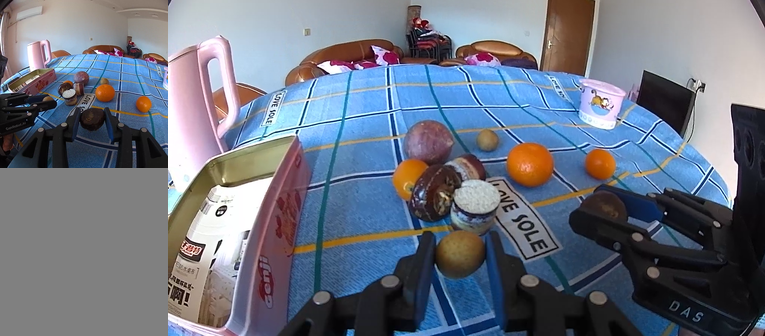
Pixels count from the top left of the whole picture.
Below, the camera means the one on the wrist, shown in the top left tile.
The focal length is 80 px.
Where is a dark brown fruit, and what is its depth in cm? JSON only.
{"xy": [92, 119], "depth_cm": 9.7}
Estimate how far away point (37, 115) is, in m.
0.098
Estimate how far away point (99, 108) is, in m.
0.170
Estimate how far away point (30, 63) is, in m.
0.401
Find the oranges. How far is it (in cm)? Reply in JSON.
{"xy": [105, 93], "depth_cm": 17.7}
